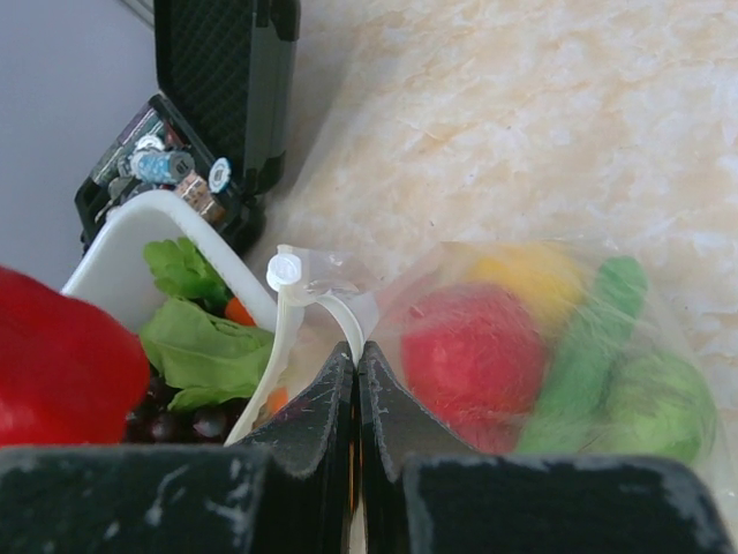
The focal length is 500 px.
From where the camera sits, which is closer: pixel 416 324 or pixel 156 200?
pixel 416 324

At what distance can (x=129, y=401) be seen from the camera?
206mm

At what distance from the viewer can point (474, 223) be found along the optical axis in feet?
1.431

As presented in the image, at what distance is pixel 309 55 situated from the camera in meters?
0.652

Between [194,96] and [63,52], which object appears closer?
[194,96]

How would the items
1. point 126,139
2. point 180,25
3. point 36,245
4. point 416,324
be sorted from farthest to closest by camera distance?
point 36,245, point 126,139, point 180,25, point 416,324

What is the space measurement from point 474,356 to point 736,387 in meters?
0.184

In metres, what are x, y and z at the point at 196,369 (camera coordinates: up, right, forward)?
(-0.059, -0.108, 0.314)

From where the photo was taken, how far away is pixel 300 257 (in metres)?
0.215

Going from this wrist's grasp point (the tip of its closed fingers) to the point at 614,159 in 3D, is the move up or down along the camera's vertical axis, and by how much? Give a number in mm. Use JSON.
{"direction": "up", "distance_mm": 114}

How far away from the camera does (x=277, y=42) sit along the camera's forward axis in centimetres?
44.3

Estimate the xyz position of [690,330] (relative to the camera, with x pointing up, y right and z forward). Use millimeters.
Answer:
(-35, 212, 324)

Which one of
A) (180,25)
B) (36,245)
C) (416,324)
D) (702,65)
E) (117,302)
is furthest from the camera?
(36,245)

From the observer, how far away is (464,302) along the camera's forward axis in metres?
0.267

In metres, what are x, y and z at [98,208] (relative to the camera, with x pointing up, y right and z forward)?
(0.097, -0.383, 0.705)

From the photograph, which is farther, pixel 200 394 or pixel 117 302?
pixel 117 302

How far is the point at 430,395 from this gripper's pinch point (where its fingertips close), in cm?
10.8

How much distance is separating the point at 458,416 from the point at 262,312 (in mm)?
145

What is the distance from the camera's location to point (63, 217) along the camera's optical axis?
0.794 meters

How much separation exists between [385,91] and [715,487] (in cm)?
46.1

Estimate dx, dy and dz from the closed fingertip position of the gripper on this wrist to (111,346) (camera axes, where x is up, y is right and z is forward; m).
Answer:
(-0.007, -0.103, 0.056)

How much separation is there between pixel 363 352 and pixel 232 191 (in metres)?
0.449

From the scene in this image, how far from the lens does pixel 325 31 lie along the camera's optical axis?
0.652 m

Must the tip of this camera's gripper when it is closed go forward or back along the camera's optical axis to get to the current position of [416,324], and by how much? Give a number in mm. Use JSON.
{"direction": "forward", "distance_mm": 109}

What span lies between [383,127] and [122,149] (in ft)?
1.291

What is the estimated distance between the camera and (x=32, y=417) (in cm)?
17.9

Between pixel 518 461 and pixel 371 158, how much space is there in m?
0.513
